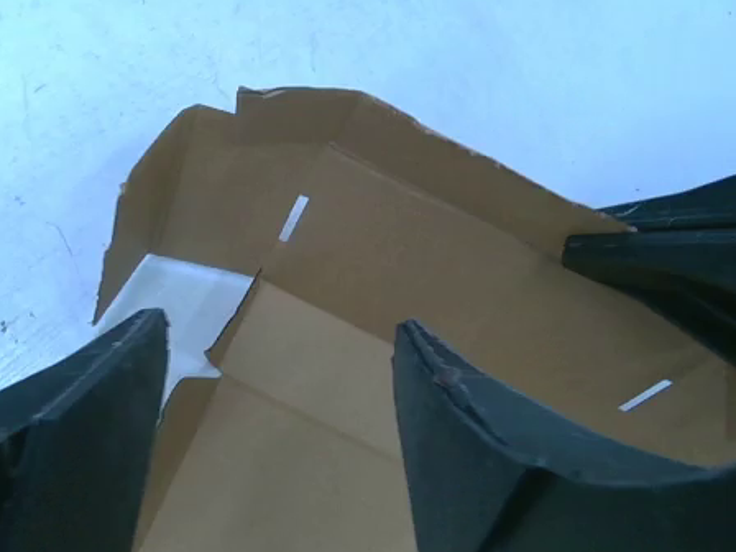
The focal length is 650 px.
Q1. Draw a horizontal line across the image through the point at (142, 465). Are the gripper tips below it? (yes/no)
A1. No.

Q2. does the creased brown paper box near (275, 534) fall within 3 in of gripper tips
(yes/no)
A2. No.

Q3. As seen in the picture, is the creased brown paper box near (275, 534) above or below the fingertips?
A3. Below.

